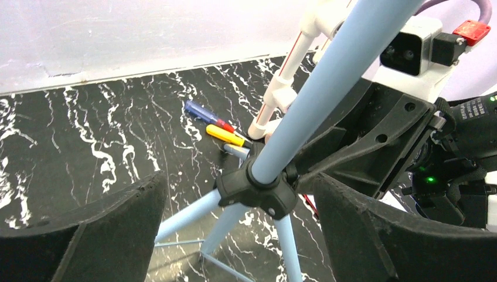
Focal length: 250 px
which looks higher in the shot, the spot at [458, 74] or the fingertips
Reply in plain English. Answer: The spot at [458, 74] is higher in the shot.
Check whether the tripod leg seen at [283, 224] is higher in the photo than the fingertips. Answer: No.
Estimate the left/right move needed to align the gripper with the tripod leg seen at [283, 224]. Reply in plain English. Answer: The left-right offset of the tripod leg seen at [283, 224] with respect to the end effector is 3.4 cm to the right.
